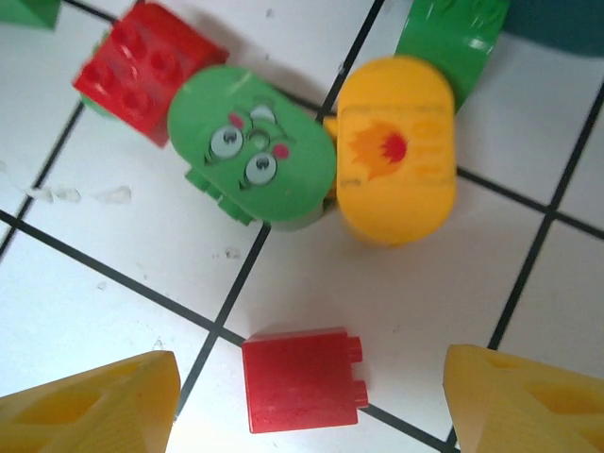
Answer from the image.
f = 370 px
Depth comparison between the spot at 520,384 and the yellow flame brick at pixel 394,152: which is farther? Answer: the yellow flame brick at pixel 394,152
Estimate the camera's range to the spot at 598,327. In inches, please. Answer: approximately 5.5 in
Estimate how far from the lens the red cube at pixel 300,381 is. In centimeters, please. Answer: approximately 13.1 cm
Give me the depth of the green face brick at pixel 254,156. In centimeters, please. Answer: approximately 12.4 cm
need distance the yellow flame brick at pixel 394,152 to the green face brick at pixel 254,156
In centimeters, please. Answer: approximately 4.6 cm
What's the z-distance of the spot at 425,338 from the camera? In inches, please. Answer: approximately 5.7 in
